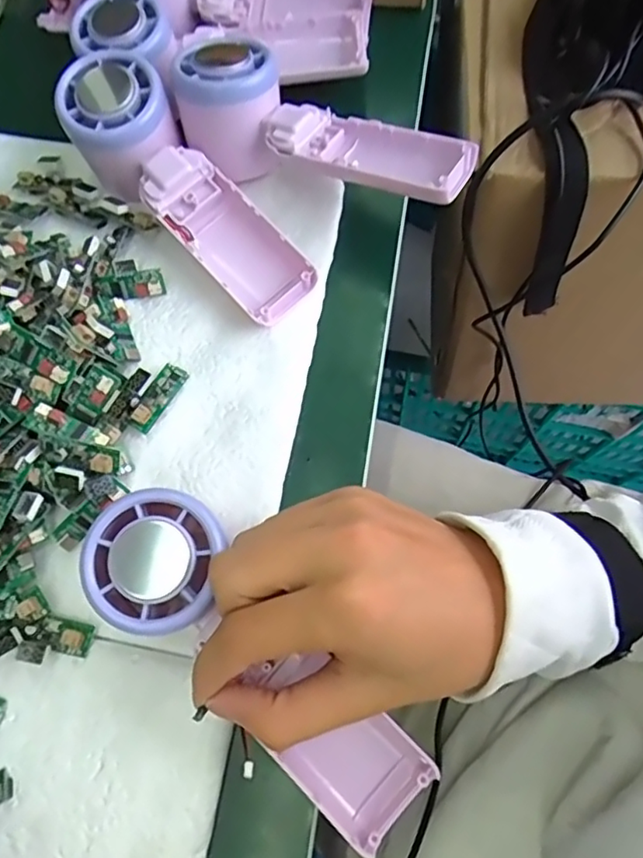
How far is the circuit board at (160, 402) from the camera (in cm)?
30.7
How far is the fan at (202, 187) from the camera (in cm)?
31.7
